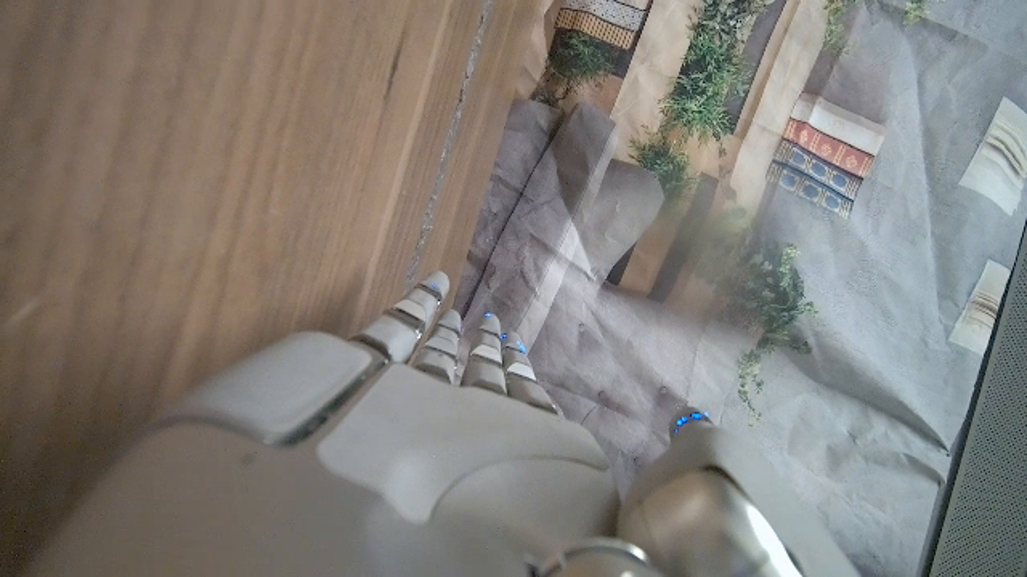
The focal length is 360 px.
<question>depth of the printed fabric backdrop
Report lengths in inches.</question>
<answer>Roughly 21.1 in</answer>
